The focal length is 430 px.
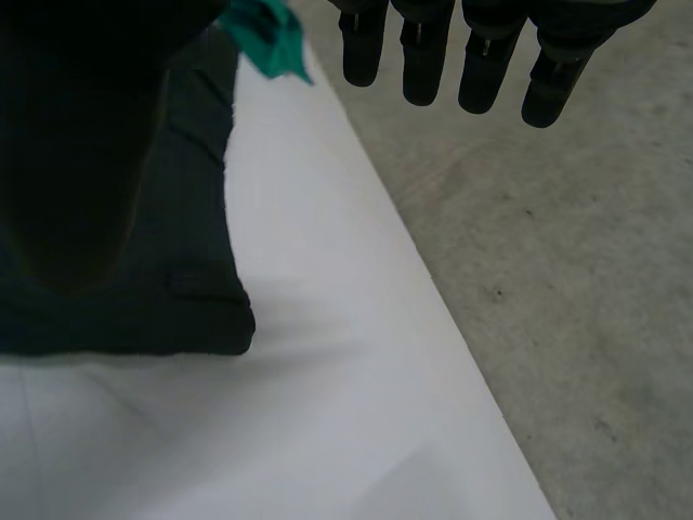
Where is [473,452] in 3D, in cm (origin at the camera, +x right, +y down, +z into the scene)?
(14.0, 20.9, 45.4)

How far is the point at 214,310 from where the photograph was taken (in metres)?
0.26

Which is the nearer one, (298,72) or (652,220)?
(652,220)

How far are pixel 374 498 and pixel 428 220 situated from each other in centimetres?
45.0

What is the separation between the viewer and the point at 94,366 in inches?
7.91

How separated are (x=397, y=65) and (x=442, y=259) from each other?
0.34 meters

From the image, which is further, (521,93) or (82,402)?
(521,93)

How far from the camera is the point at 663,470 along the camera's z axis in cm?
48.5

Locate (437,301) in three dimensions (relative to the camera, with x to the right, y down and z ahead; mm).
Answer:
(139, 66, 624)

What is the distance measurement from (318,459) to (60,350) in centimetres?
16.7

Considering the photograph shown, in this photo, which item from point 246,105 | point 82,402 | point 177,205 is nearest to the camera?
point 82,402

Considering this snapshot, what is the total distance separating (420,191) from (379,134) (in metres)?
0.13

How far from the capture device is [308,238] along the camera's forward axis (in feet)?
1.37

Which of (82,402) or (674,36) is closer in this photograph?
(82,402)

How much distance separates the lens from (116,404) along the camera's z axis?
20.0 cm

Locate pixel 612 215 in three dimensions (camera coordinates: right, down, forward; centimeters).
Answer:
(33.8, -5.2, 53.1)

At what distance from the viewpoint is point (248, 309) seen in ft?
0.97

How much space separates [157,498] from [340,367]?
0.18 m

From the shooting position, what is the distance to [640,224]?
514 mm

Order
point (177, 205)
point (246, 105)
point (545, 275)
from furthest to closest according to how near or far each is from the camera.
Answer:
point (545, 275) → point (246, 105) → point (177, 205)

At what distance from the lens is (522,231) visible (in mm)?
590

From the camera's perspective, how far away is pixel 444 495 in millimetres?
367

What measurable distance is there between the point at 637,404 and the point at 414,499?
342mm
